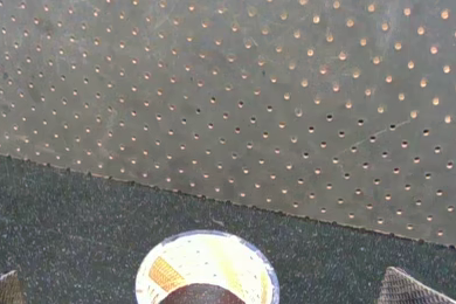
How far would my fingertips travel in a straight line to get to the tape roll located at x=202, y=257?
19.0 cm.
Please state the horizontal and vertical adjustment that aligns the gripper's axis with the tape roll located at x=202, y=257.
Left: 0.3 cm / down: 12.6 cm.
